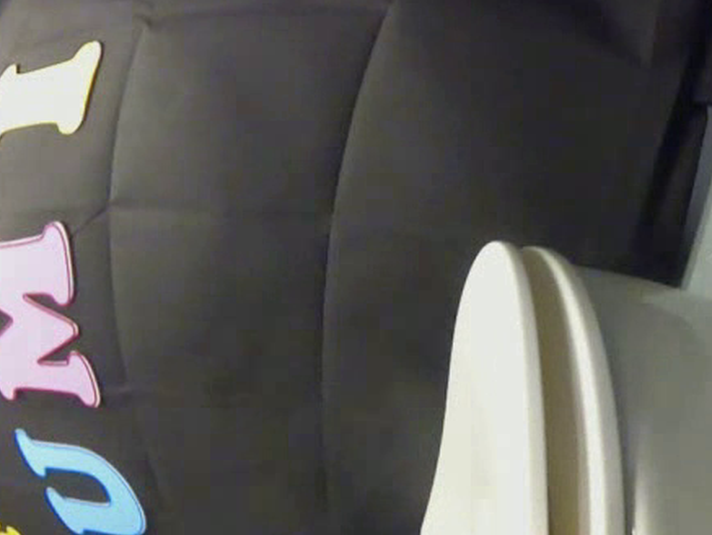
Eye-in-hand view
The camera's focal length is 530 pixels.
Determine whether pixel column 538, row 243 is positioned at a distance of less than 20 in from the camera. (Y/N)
N
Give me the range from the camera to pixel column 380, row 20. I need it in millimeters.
Maybe 723 mm.
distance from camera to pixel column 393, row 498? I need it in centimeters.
About 98.8 cm.
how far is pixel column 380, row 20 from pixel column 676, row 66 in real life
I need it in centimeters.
Straight line: 51.0 cm.
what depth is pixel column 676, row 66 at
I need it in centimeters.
Approximately 74.2 cm.
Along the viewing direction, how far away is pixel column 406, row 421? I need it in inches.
Its depth is about 36.9 in.
